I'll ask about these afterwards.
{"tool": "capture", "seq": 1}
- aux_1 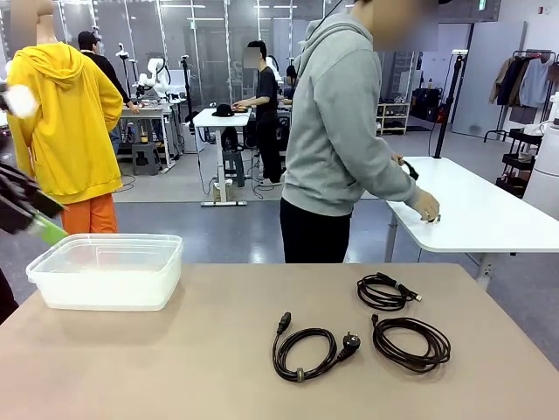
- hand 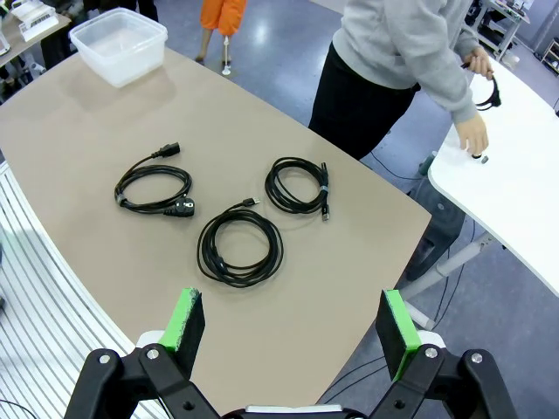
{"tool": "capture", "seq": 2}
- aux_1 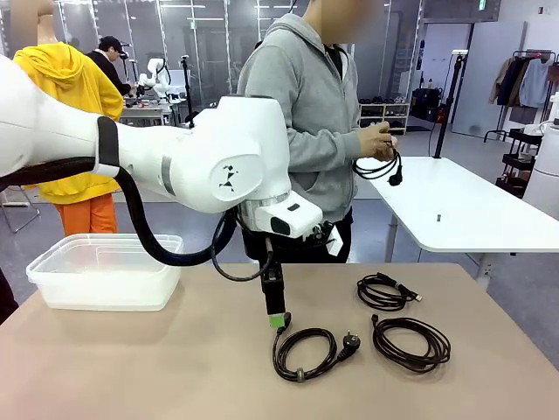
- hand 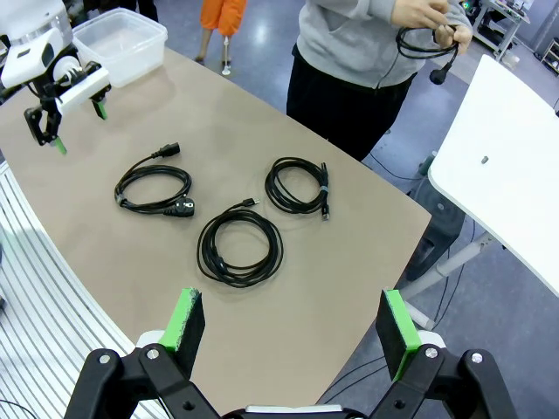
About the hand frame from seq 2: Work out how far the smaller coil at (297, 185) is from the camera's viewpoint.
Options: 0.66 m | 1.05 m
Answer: 0.66 m
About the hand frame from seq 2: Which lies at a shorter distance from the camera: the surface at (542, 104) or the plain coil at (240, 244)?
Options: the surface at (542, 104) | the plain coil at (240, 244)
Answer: the plain coil at (240, 244)
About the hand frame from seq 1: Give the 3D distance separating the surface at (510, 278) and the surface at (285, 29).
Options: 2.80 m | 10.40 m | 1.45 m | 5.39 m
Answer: 2.80 m
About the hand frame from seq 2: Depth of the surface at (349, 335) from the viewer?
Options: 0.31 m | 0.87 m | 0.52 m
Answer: 0.52 m
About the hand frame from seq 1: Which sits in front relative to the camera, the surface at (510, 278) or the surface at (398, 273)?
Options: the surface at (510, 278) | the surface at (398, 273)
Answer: the surface at (398, 273)
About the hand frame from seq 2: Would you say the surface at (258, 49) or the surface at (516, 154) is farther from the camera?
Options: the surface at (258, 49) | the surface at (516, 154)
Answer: the surface at (258, 49)
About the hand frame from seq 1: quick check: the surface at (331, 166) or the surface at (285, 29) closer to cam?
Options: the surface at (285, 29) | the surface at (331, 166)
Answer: the surface at (331, 166)
